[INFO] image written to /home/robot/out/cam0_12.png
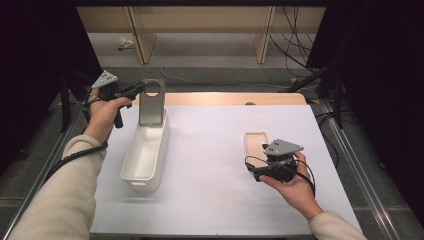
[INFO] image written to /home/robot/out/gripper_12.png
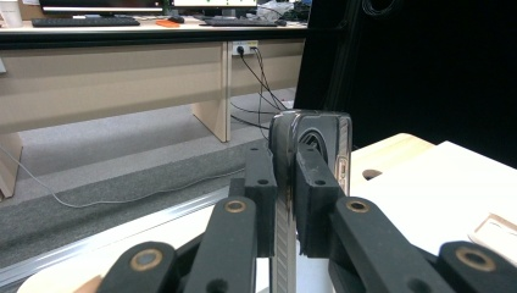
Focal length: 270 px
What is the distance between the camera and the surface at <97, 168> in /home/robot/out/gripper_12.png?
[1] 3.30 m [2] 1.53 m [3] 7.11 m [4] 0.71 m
2
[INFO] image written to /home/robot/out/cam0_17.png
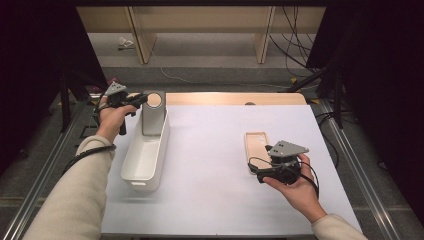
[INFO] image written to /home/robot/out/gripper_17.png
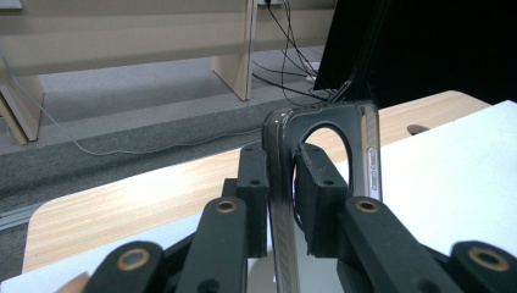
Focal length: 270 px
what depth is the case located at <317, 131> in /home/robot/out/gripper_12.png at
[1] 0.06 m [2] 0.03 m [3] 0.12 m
3
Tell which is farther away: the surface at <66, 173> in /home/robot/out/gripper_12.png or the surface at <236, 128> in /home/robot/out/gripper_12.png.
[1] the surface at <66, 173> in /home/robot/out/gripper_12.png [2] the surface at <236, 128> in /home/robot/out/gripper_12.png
2
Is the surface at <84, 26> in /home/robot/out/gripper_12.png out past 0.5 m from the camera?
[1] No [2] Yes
2
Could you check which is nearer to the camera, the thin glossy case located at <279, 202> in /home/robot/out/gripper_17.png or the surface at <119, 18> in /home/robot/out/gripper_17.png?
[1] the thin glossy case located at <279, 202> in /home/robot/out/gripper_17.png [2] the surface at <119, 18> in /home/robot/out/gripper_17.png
1
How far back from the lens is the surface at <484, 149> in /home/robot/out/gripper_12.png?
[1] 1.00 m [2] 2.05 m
1
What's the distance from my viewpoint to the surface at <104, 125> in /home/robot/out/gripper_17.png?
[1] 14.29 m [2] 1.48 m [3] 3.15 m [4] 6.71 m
2
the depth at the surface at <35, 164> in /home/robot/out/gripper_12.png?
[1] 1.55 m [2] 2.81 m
1
